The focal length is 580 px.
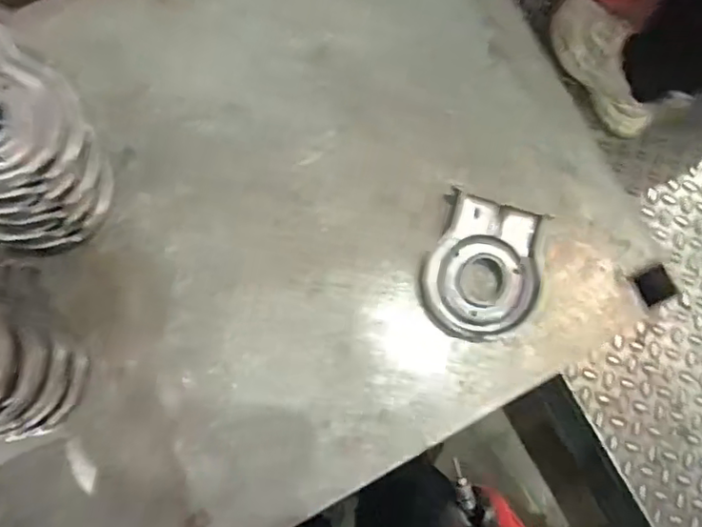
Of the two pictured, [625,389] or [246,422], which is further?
[625,389]

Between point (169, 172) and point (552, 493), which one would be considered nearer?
point (169, 172)

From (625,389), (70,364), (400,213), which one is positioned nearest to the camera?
(70,364)

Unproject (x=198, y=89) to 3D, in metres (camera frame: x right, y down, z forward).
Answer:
(-0.135, -0.155, 0.543)

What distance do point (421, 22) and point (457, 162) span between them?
0.134 meters

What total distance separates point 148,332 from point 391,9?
0.365m

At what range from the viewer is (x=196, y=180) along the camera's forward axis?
53.0 centimetres

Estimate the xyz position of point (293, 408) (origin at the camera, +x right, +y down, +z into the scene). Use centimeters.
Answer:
(-4.8, 12.4, 49.7)

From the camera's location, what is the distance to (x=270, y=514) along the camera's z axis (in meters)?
0.478

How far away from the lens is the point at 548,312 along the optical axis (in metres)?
0.511

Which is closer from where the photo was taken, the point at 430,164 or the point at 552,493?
the point at 430,164

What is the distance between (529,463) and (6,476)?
3.458ft

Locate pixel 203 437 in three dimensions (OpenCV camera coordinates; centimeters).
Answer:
(-12.3, 14.6, 48.9)

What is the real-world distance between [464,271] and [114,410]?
316 mm

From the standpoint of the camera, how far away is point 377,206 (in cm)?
52.7

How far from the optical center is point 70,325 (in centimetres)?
48.4

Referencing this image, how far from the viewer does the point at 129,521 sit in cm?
47.3

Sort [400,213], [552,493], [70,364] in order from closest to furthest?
[70,364] → [400,213] → [552,493]

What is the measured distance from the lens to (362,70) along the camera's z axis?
1.800 ft

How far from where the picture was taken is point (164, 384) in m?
0.491

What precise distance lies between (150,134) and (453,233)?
28.0 cm

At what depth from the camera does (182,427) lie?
1.600ft

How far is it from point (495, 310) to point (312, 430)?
18.9cm
